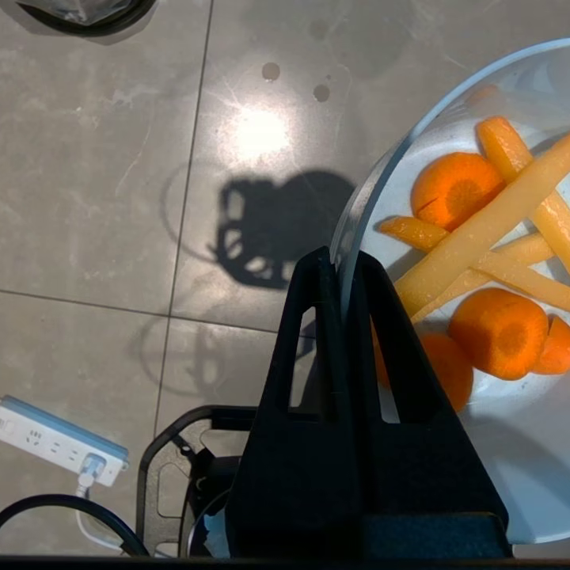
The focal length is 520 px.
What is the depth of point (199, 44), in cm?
69.6
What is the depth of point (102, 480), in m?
0.807
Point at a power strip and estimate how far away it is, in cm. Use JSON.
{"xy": [24, 426], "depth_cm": 77.7}
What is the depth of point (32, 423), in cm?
77.9
